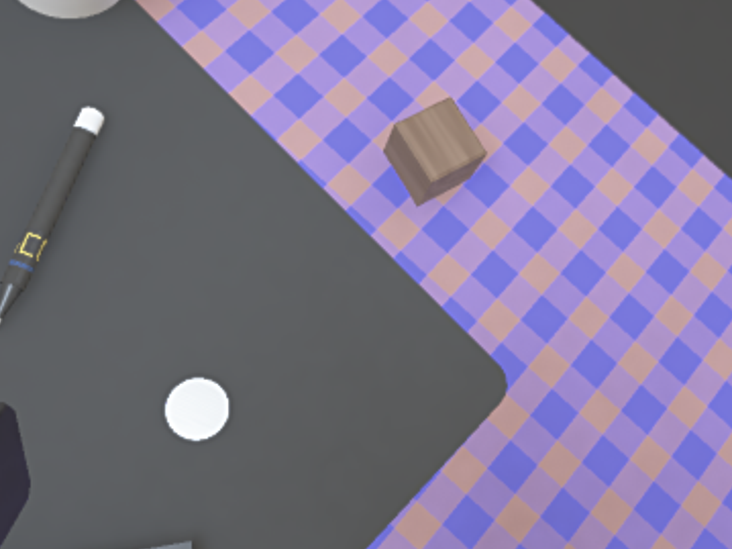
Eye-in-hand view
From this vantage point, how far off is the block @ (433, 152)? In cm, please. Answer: 38.6 cm
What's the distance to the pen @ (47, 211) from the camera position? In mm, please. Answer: 380 mm
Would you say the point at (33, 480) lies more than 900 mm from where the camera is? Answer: no
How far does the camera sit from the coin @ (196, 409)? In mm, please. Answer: 375 mm
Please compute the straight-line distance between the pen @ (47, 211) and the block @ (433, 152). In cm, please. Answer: 15.2 cm
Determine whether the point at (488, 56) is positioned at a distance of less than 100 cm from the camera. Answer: yes
